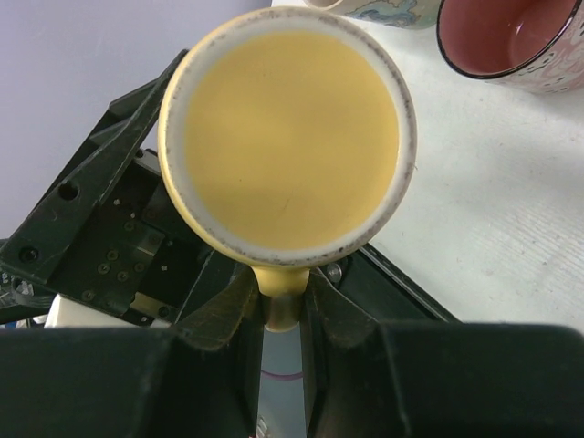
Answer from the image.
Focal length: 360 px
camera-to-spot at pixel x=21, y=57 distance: 485 millimetres.
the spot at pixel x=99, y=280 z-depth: 182 millimetres.
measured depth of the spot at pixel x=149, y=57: 576 millimetres.
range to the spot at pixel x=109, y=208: 188 millimetres.
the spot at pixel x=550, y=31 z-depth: 290 millimetres.
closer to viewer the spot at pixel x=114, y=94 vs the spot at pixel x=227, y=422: The spot at pixel x=227, y=422.
